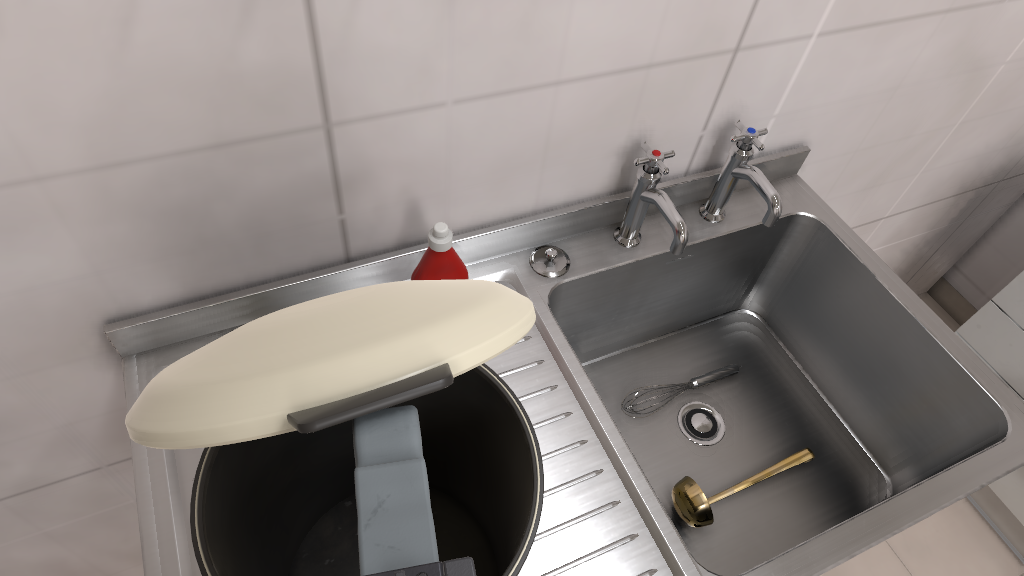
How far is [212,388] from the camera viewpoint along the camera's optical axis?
1.025 feet

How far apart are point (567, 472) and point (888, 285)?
26.41 inches

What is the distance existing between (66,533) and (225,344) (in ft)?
3.730

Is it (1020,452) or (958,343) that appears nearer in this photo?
(1020,452)

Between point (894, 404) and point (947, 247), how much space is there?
120.2cm

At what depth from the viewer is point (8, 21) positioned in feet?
1.805

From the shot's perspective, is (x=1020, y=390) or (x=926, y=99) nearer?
(x=926, y=99)

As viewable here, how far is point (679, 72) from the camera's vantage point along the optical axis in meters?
0.939

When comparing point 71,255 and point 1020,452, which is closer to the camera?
point 71,255

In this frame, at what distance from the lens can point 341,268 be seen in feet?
3.077

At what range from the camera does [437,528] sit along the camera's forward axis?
762mm

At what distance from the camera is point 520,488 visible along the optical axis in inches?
21.75

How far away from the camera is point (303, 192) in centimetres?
82.0

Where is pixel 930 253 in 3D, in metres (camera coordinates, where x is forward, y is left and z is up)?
(2.036, -1.312, 0.108)

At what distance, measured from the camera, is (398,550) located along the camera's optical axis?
24.6 centimetres

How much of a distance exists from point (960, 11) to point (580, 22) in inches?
30.27

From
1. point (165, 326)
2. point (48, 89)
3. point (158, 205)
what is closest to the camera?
point (48, 89)

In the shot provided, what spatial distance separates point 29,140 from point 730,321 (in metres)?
1.221

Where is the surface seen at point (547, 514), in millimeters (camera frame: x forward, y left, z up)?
(814, -44, -284)

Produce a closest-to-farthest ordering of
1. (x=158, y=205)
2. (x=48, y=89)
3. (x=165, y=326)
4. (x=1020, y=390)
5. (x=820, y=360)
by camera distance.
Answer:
(x=48, y=89) < (x=158, y=205) < (x=165, y=326) < (x=820, y=360) < (x=1020, y=390)

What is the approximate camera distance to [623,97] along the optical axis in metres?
0.931

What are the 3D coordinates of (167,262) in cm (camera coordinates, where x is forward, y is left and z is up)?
(81.5, 43.2, 3.2)

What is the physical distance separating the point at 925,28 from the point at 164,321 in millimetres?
1291
